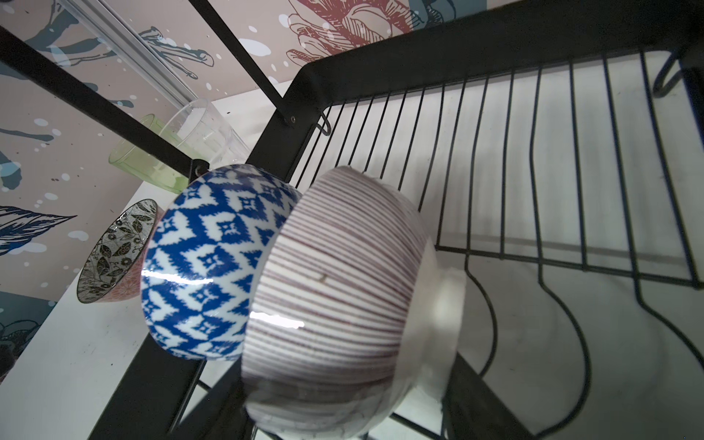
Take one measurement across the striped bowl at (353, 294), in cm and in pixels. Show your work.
True size ≈ 6.6 cm
Opposite edges: (256, 288), (458, 331)
Size in pixels = √((458 - 256)² + (331 - 288)²) = 207 px
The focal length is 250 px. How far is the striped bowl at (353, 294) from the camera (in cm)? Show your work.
Depth = focal length × true size / size in pixels = 250 × 6.6 / 207 = 8.0 cm
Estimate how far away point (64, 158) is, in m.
0.454
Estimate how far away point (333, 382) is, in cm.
7.4
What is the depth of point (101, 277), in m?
0.295
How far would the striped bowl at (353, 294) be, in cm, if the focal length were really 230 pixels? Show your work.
Depth = focal length × true size / size in pixels = 230 × 6.6 / 207 = 7.3 cm
